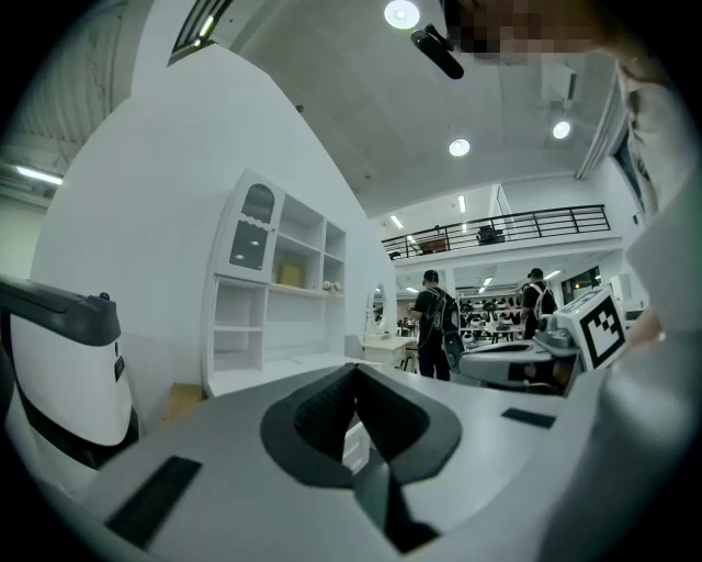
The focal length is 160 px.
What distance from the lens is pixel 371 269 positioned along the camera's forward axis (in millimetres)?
2264

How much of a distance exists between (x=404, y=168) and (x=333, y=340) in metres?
5.198

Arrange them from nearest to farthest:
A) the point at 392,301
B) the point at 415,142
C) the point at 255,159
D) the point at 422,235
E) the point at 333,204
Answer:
the point at 255,159 → the point at 333,204 → the point at 392,301 → the point at 415,142 → the point at 422,235

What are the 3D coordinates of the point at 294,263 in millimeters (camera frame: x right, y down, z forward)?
(-421, -139, 1202)

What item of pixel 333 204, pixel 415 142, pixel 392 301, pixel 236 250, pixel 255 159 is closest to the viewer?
pixel 236 250

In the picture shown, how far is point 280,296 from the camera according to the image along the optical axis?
1.171m

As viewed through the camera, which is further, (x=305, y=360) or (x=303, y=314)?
(x=303, y=314)

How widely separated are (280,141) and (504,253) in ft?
15.598

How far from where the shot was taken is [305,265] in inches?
51.29

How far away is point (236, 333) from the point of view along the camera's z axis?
885 millimetres

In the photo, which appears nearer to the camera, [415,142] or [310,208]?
[310,208]

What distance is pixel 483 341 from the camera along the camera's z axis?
130.42 inches

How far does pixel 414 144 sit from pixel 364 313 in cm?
463.0

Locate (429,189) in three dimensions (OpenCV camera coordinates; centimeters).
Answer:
(238.2, -282.6, 436.2)

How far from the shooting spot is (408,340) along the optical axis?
6.769 feet

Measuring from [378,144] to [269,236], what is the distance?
4.653 m

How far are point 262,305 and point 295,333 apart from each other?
1.562 feet

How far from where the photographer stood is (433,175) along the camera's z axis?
161.00 inches

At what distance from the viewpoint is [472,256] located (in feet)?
11.676

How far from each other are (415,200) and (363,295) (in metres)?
4.222

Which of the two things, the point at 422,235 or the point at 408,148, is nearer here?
the point at 408,148

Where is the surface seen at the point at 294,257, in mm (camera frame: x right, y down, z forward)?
(-440, -198, 1255)

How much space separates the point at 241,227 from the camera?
749 millimetres
